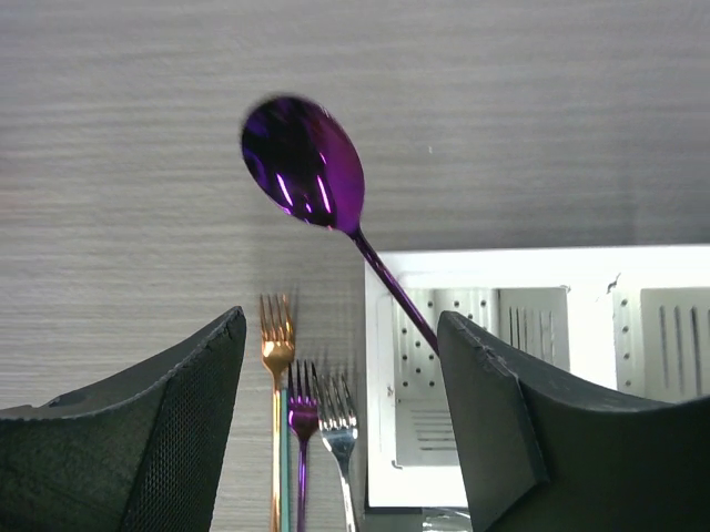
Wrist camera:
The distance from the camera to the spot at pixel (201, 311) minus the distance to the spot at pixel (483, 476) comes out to eight inches.
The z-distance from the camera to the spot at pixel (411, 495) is seven inches.
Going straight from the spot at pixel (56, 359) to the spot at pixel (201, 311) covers five inches.
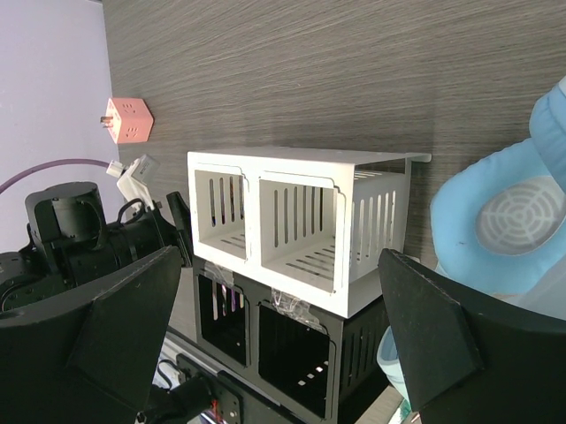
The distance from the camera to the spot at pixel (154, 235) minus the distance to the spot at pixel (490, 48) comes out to seven inches.
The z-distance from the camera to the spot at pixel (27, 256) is fifteen inches.
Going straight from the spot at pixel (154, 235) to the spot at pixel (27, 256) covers five inches.
